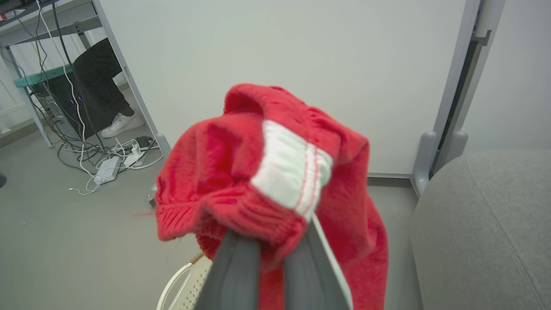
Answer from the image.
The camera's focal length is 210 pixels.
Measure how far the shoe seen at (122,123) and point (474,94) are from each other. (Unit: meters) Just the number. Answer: 1.92
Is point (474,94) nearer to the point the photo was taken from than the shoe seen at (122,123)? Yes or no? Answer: Yes.
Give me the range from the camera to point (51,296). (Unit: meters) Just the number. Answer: 0.59
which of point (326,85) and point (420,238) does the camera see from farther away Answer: point (326,85)
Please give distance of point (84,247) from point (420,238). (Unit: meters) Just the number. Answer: 1.04
